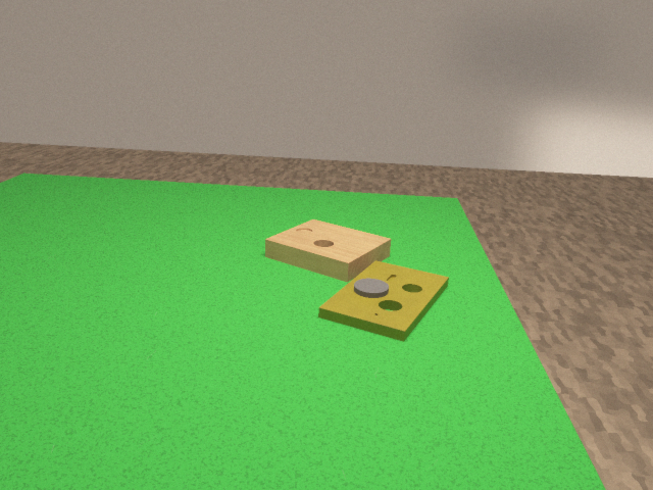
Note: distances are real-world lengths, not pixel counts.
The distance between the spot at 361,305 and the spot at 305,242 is 0.22m.
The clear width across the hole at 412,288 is 0.03m.
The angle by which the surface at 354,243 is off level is 0°.
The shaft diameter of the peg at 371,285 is 0.05m.
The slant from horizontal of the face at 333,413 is 0°.
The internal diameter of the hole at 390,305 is 0.04m.
